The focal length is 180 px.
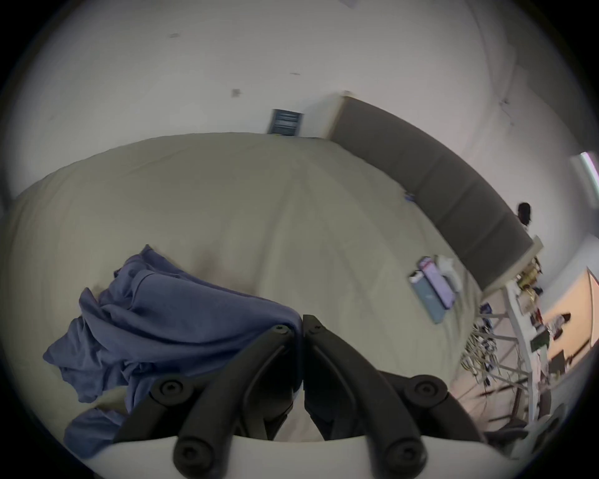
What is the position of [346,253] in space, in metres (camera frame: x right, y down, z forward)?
(0.100, 0.029, 0.370)

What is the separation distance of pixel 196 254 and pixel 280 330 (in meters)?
0.221

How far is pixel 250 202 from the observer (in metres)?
0.370

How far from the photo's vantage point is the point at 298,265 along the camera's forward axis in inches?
12.06

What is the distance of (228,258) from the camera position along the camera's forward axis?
0.872 feet

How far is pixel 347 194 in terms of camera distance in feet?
1.768

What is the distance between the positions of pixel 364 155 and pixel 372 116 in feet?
0.627

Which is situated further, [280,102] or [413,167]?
[280,102]

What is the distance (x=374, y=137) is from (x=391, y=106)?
0.618 m

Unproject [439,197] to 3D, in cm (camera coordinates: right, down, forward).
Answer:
(49.9, -15.2, 49.6)

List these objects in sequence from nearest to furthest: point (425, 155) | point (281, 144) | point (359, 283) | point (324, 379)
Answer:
1. point (324, 379)
2. point (359, 283)
3. point (425, 155)
4. point (281, 144)

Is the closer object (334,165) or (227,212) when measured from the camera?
(227,212)

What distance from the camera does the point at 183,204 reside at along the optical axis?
30.3cm

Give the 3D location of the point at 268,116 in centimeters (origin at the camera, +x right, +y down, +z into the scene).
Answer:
(-16.8, -67.3, 80.2)

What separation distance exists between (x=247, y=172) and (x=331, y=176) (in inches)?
11.53

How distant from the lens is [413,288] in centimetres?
36.9

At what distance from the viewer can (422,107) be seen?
728 millimetres

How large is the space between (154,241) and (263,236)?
0.646 feet

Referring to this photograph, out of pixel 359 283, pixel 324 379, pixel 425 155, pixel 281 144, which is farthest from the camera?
pixel 281 144

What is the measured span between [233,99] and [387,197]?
829mm

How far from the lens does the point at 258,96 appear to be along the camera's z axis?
0.690m

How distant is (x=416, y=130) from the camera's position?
1.650ft

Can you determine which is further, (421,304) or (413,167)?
(413,167)
